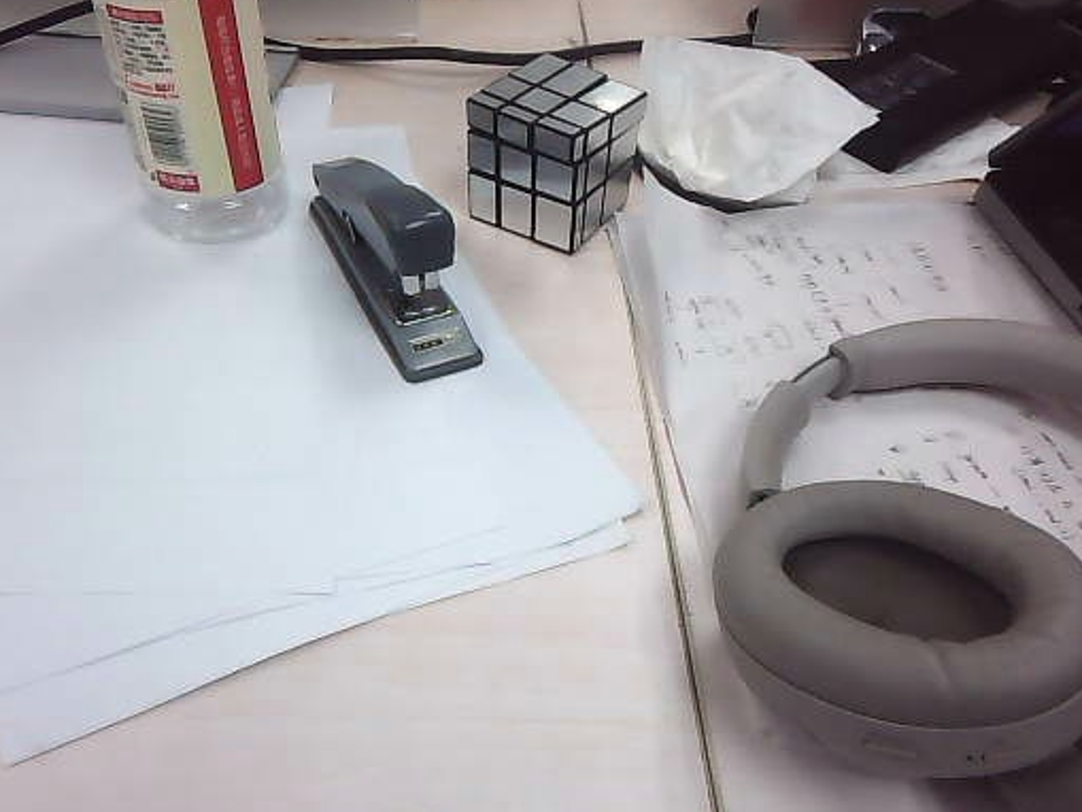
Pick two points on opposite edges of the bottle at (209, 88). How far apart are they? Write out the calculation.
Physical size ≈ 5.8 cm
Edges: (123, 103), (266, 79)
Size in the image = √((266 − 123)² + (103 − 79)²) = 145 px
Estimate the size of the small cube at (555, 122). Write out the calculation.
Physical size ≈ 7.9 cm
Edges: (520, 231), (575, 64)
Size in the image = √((575 − 520)² + (231 − 64)²) = 176 px
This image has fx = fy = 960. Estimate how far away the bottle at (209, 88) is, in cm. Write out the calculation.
Distance = focal length × physical size / size in the image = 960 × 5.8 / 145 = 38.4 cm
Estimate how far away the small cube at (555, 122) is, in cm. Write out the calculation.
Distance = focal length × physical size / size in the image = 960 × 7.9 / 176 = 43.1 cm
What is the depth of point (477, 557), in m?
0.319
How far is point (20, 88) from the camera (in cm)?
52.8
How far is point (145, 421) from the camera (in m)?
0.358
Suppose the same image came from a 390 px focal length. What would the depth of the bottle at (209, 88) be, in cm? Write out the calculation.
Distance = focal length × physical size / size in the image = 390 × 5.8 / 145 = 15.6 cm
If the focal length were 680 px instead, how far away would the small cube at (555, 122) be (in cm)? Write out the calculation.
Distance = focal length × physical size / size in the image = 680 × 7.9 / 176 = 30.5 cm
